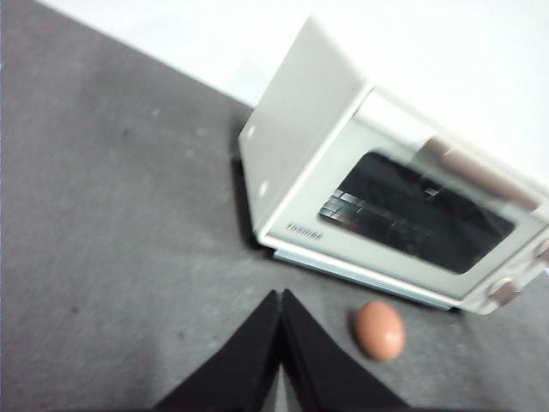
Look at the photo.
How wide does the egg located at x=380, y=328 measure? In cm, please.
approximately 4.9 cm

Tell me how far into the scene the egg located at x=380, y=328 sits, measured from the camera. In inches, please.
approximately 14.7 in

